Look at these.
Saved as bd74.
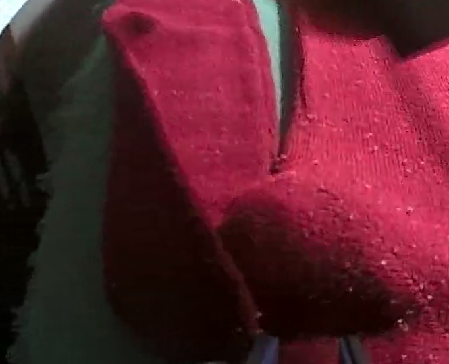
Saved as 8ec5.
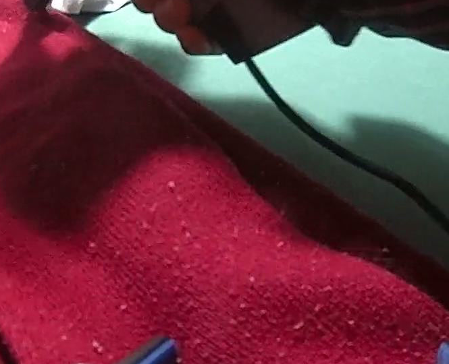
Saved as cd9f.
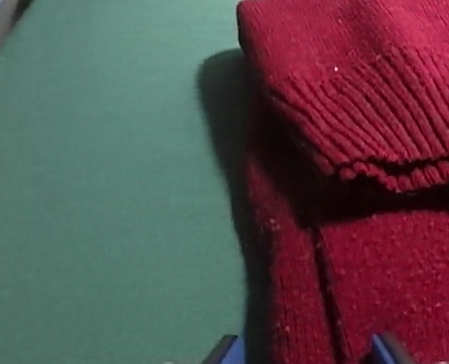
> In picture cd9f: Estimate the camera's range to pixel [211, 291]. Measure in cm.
Relative to the camera, pixel [211, 291] sits at a depth of 20.8 centimeters.
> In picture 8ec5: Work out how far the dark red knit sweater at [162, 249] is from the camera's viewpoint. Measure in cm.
Relative to the camera, the dark red knit sweater at [162, 249] sits at a depth of 17.9 centimeters.
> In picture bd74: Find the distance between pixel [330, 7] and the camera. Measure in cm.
Pixel [330, 7] has a depth from the camera of 14.8 centimeters.
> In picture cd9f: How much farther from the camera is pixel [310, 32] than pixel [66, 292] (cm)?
Seen from the camera, pixel [310, 32] lies further off than pixel [66, 292] by about 4.9 centimeters.
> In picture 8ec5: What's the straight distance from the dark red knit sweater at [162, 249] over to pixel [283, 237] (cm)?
The distance separating the dark red knit sweater at [162, 249] and pixel [283, 237] is roughly 4.4 centimeters.
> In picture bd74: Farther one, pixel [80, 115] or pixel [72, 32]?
Measured from the camera, the farther of pixel [80, 115] and pixel [72, 32] is pixel [72, 32].
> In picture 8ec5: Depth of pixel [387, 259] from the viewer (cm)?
The camera sees pixel [387, 259] at a depth of 17.8 centimeters.
